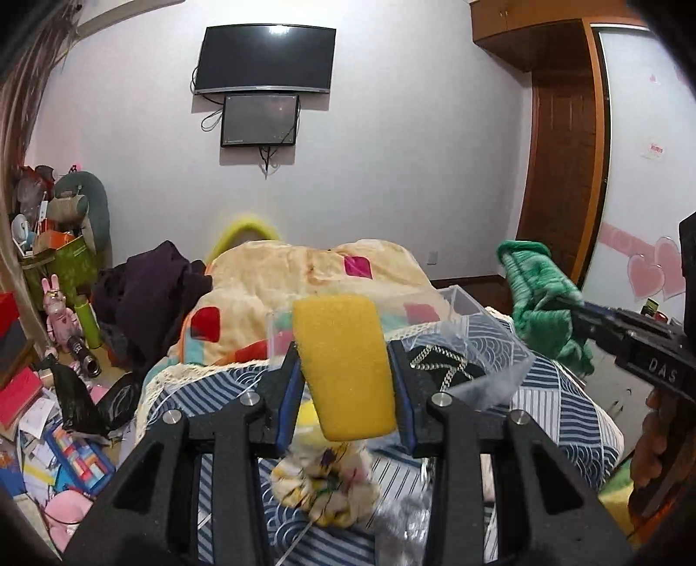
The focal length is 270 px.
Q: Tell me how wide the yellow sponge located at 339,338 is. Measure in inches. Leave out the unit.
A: 1.3
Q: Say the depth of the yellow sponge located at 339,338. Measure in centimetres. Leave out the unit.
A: 10.7
